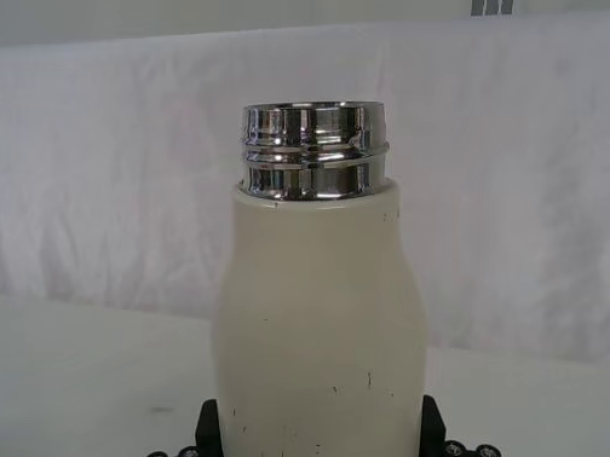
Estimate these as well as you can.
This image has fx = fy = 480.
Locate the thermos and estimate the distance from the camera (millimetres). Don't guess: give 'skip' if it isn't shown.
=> 320,362, 119 millimetres
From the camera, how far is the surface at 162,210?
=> From the lens, the surface at 162,210 is about 593 millimetres away.
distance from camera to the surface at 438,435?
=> Measured from the camera, the surface at 438,435 is 146 millimetres away.
